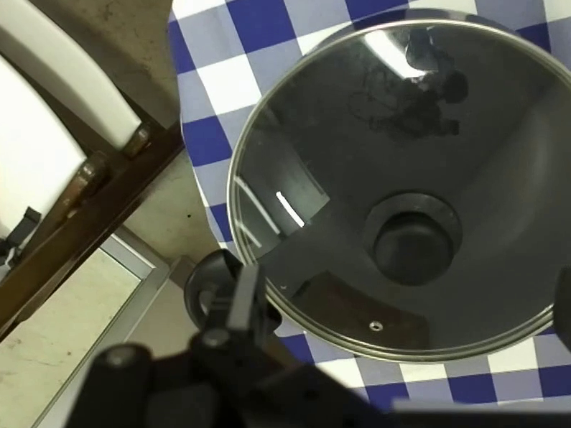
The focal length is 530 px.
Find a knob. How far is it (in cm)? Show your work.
Pixel: (413, 249)
Edge pixels: (383, 228), (441, 274)
Size in pixels = sqrt((441 - 383)^2 + (274 - 228)^2) = 74 px
Physical size: about 4.4 cm
Depth = focal length * physical size / size in pixels = 530 * 4.4 / 74 = 31.5 cm
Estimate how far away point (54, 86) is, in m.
0.814
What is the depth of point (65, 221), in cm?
70.6
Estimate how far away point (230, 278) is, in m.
0.420
